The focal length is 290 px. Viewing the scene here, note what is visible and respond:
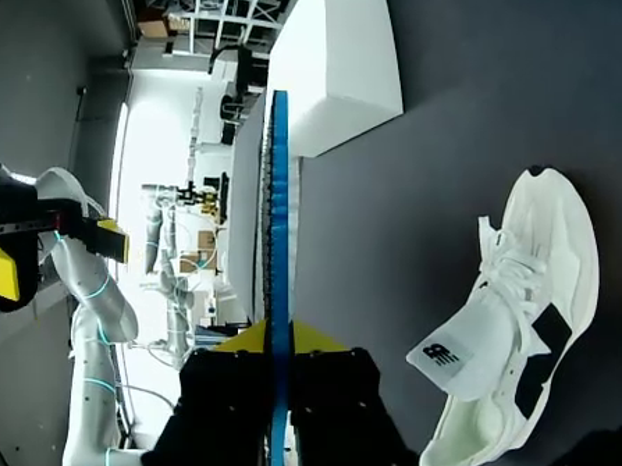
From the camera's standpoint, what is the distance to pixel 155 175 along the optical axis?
3.990 m

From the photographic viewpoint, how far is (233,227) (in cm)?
221.4

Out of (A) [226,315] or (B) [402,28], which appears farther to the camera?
(A) [226,315]

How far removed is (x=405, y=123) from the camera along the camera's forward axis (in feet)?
1.394

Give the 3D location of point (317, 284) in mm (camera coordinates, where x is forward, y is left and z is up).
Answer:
(735, -19, -131)

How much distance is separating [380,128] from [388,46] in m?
0.151

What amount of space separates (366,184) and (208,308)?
4204 millimetres

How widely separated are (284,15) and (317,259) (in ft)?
13.083

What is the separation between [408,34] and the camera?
15.26 inches

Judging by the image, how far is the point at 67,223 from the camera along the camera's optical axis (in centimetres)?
18.3

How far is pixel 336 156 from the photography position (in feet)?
2.145

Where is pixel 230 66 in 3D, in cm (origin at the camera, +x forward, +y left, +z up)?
(304.0, 94.7, 203.1)

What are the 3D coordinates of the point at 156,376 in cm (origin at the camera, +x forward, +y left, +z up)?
(406.8, 255.8, -252.2)

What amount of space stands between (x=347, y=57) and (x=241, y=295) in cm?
163.3

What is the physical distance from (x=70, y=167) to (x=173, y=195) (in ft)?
11.662

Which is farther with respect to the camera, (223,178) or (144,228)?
(223,178)

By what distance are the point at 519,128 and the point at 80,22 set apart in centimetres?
469.9

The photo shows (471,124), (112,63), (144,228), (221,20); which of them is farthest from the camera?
(112,63)

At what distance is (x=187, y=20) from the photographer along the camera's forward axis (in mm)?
3136

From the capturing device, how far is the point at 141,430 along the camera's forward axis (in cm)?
387.3

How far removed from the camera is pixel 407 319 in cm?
42.0

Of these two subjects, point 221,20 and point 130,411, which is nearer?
point 221,20

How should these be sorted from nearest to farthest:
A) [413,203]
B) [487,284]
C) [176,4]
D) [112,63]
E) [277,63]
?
[487,284], [413,203], [277,63], [176,4], [112,63]
